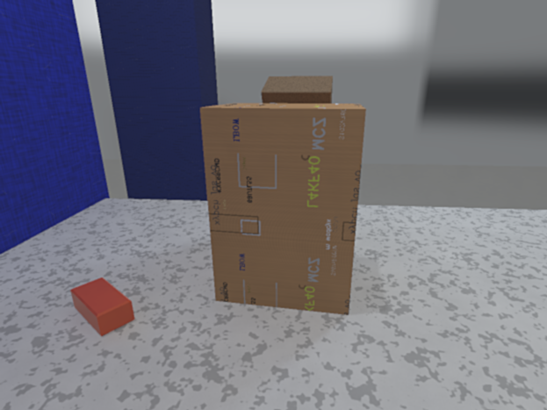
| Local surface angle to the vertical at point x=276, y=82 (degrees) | 68 |
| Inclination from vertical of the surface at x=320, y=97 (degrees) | 20 |
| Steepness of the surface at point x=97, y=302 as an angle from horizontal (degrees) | 0 |
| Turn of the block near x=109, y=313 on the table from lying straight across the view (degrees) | 42 |
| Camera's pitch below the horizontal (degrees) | 19 |
